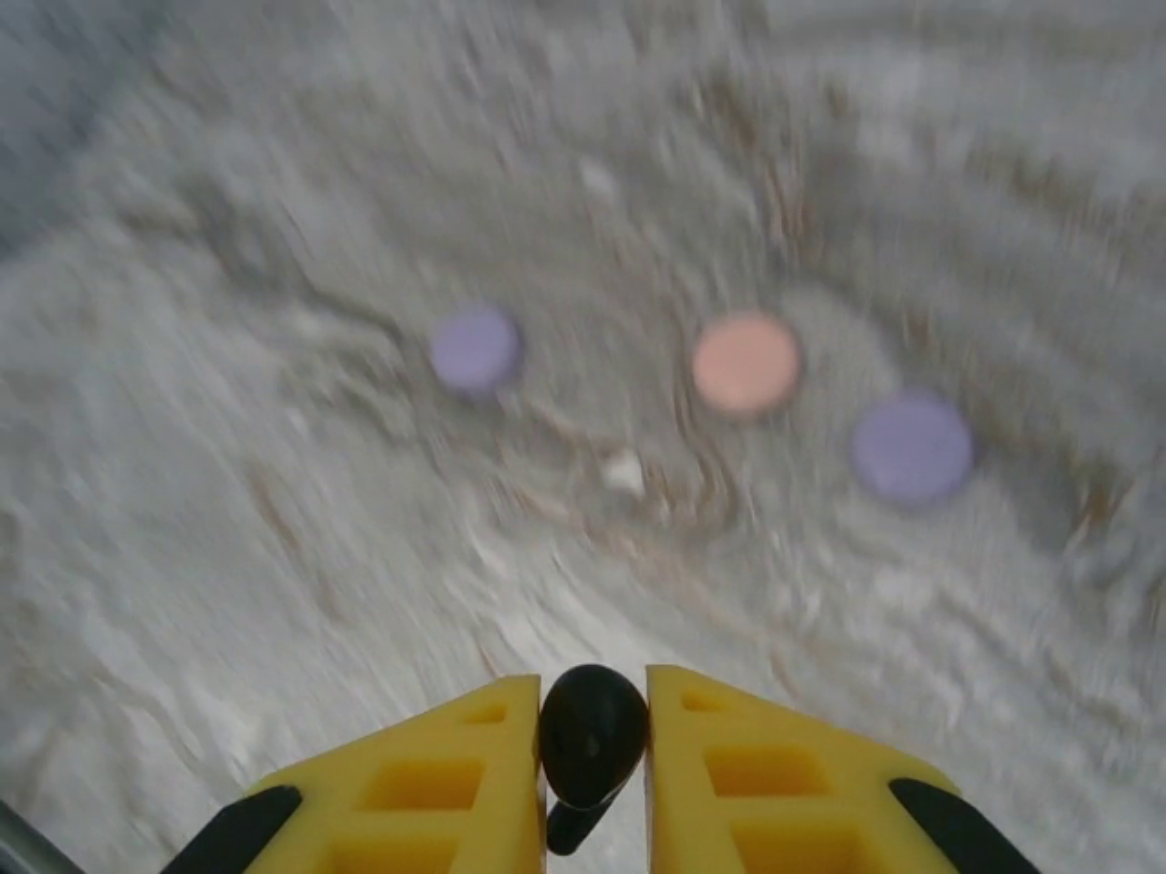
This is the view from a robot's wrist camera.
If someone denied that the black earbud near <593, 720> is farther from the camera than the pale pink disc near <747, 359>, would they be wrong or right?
right
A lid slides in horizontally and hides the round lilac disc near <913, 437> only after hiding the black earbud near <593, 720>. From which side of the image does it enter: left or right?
left
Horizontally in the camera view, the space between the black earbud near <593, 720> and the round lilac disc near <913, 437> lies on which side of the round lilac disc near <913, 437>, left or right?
left
